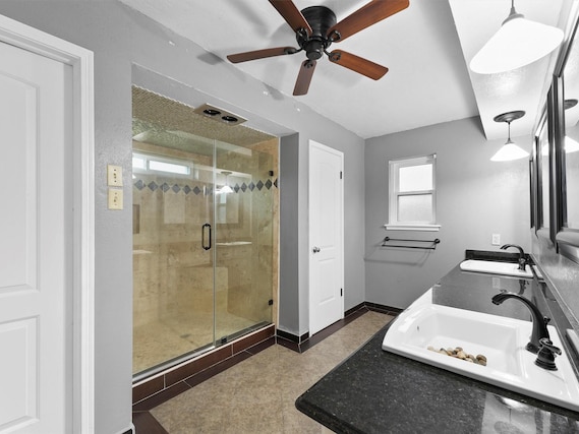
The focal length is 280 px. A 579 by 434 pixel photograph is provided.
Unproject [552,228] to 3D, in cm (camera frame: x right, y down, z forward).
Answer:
(104, 4, 109)

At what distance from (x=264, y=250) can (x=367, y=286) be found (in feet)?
5.49

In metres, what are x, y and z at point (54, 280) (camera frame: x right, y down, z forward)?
(-1.17, 0.31, 1.39)

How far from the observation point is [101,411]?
1478 mm

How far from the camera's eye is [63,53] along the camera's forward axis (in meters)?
1.35

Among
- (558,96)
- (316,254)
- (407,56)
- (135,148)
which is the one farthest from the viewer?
(316,254)

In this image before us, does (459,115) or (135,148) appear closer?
(135,148)

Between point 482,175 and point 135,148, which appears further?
point 482,175

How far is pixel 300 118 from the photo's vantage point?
284cm

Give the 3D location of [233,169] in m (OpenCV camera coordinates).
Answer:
(-0.63, -0.54, 3.16)

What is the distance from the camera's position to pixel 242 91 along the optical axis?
2.22 m

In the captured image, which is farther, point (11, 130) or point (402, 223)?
point (402, 223)

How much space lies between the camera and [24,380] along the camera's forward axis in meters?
1.32

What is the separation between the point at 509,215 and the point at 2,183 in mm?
4001

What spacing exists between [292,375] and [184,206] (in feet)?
6.25

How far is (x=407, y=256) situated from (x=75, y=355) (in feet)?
11.1

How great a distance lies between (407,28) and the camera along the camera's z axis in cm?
171

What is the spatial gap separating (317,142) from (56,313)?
8.50 ft

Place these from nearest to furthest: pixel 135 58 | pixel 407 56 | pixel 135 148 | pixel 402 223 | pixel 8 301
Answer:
pixel 8 301 < pixel 135 58 < pixel 407 56 < pixel 135 148 < pixel 402 223

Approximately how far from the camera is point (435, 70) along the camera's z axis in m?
2.19

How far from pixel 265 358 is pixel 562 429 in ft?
7.54

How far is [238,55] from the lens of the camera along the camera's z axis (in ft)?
5.54

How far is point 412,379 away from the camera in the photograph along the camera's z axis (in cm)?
76
